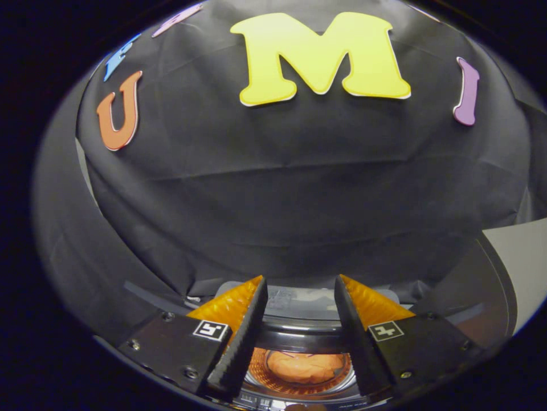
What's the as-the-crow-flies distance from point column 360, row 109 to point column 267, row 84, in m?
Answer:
Straight line: 0.20 metres.
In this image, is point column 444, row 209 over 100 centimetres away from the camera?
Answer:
no
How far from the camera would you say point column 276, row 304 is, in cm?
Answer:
Roughly 28 centimetres from the viewpoint.
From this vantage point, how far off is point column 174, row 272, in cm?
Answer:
I'd say 83 centimetres.
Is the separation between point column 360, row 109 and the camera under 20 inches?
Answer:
yes
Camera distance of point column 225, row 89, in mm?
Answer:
I'd say 312 millimetres.
